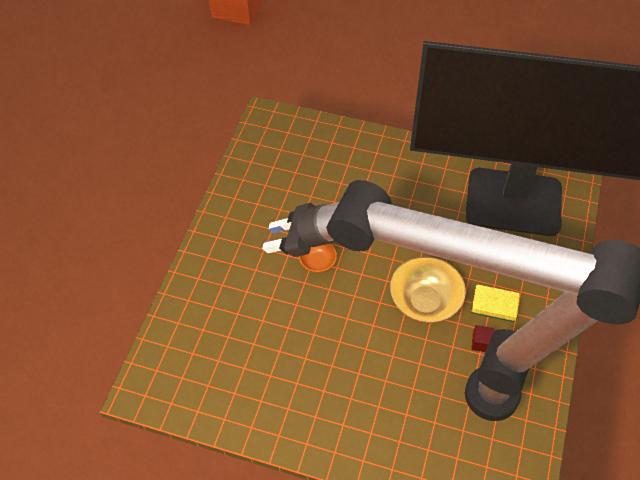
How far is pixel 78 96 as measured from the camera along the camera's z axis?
129.13 inches

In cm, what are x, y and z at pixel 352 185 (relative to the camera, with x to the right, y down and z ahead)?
(5.6, -9.3, 134.2)

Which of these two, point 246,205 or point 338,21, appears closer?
point 246,205

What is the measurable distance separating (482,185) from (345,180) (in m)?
0.329

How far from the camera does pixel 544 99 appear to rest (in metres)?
1.567

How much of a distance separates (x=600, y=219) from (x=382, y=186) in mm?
1343

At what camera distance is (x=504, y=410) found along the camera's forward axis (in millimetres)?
1548

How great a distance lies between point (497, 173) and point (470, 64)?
1.439 feet

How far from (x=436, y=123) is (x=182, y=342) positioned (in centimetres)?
71.8

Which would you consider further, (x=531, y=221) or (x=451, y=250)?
(x=531, y=221)

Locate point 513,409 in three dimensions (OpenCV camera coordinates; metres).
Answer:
(0.383, 0.335, 1.551)

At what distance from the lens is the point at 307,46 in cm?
342.2

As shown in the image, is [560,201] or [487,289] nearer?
[487,289]

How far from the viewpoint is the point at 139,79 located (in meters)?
3.328

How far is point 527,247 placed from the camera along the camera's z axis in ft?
3.853

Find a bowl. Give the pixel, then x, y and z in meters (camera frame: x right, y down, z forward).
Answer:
[427,289], at (0.238, 0.109, 1.735)

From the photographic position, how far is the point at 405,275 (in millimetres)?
1731

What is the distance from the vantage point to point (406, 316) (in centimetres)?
170.4
